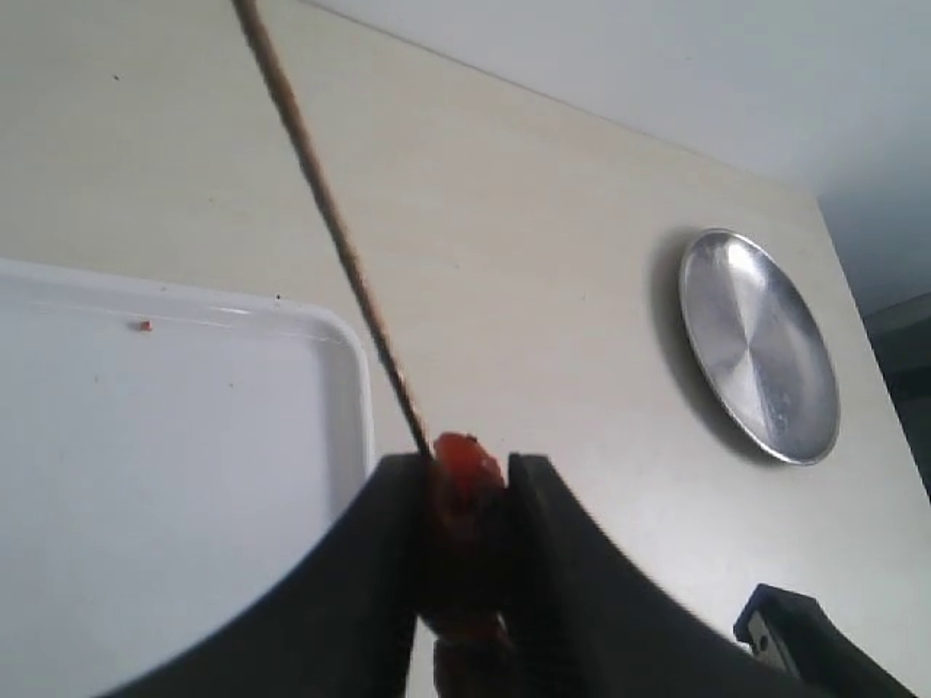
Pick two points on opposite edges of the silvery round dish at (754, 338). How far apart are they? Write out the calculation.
Physical size: about 20.3 cm
Opposite edges: (702, 234), (816, 462)
Size in pixels = sqrt((816 - 702)^2 + (462 - 234)^2) = 255 px
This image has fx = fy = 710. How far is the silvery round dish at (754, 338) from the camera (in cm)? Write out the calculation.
Depth = focal length * physical size / size in pixels = 710 * 20.3 / 255 = 56.5 cm
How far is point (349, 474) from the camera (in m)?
0.329
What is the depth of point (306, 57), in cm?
42.0
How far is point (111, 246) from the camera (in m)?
0.307
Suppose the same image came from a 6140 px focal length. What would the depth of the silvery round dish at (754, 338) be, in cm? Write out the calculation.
Depth = focal length * physical size / size in pixels = 6140 * 20.3 / 255 = 488.8 cm
